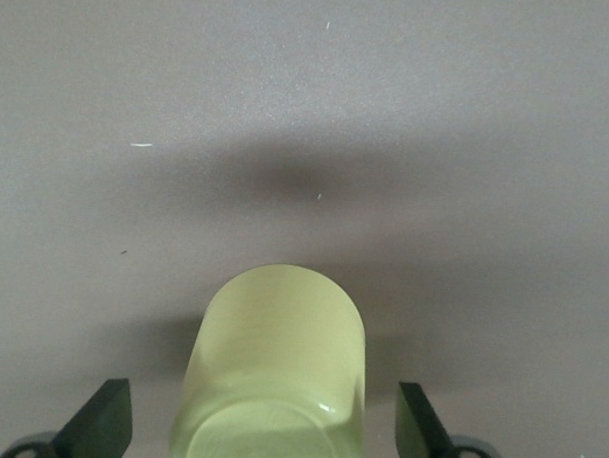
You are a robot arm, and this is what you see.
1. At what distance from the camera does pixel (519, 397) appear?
Roughly 8 in.
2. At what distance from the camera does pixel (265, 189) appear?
Roughly 8 in.
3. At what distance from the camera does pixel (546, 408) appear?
Roughly 8 in.
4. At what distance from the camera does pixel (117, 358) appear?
Roughly 8 in.
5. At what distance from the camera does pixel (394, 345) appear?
Roughly 8 in.
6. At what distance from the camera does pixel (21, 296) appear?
Roughly 8 in.
